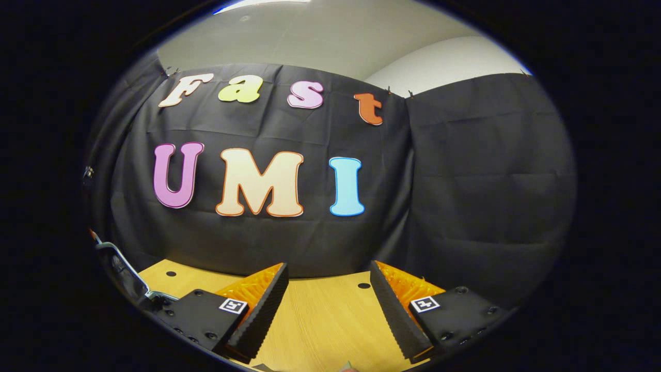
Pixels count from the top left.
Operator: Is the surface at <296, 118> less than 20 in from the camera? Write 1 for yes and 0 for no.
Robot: 0
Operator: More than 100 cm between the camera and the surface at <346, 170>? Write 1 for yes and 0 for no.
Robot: 0
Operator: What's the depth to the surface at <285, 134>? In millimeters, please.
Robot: 685 mm.
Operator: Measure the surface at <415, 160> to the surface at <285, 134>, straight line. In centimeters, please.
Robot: 80.9 cm.
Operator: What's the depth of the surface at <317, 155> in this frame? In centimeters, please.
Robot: 73.5 cm.
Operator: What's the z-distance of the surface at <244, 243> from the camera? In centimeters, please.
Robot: 57.8 cm.
